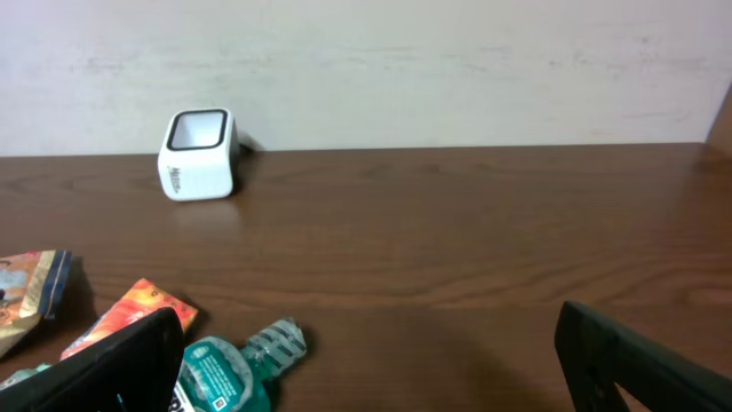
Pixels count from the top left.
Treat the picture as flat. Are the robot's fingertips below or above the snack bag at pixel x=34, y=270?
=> In the picture, the robot's fingertips are below the snack bag at pixel x=34, y=270.
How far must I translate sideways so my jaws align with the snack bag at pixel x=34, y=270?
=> It comes to 27.9cm to the left.
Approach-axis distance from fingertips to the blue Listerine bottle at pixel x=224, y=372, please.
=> 8.9cm in the pointing direction.
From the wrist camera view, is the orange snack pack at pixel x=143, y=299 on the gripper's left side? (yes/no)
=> yes
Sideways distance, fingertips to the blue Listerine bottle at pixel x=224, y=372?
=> My estimate is 8.4cm to the left.
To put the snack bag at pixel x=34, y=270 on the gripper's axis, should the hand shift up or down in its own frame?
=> It's down in the gripper's frame.
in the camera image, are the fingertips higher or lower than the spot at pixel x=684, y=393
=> In the camera image, the fingertips appear higher than the spot at pixel x=684, y=393.
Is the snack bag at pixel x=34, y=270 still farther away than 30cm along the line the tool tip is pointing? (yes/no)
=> no
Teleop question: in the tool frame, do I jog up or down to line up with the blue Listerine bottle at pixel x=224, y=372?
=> It's down in the gripper's frame.
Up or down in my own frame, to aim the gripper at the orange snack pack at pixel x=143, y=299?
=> It's down.
